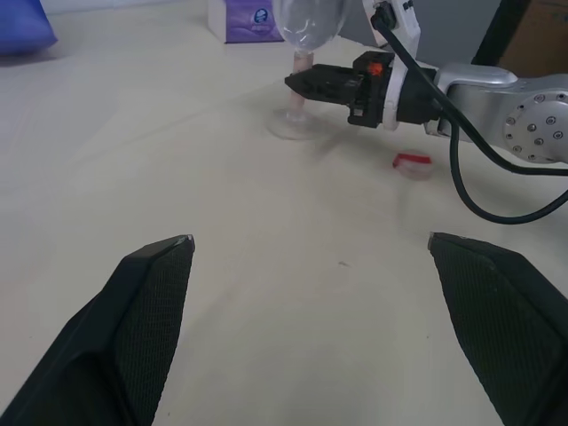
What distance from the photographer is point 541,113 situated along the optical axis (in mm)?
242

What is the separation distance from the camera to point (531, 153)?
0.847ft

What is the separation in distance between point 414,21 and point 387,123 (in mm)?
78

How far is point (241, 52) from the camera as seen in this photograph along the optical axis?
1.748 ft

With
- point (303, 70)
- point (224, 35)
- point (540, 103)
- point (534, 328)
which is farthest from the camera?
point (224, 35)

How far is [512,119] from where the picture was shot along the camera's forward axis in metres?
0.26

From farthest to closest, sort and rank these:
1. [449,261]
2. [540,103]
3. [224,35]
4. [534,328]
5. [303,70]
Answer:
1. [224,35]
2. [303,70]
3. [540,103]
4. [449,261]
5. [534,328]

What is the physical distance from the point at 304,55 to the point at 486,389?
308 millimetres

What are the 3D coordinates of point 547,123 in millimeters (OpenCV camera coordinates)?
(181, -65, 243)

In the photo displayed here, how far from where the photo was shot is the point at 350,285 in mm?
227

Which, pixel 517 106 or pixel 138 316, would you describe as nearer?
pixel 138 316

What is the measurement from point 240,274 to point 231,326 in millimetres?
37

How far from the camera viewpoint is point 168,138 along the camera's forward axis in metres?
0.33

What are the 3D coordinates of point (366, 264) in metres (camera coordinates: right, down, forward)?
(0.055, 0.033, 0.242)

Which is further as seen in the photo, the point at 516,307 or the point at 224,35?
the point at 224,35

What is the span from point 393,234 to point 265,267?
0.10 m

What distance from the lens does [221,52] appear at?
520mm

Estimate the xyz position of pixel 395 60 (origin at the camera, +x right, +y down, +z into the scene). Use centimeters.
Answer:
(8.8, -12.6, 28.2)

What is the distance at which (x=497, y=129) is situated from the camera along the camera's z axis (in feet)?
0.88

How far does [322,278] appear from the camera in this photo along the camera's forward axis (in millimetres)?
229

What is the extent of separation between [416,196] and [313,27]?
0.17m

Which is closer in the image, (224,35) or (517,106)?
(517,106)

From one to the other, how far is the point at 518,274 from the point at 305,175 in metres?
0.25
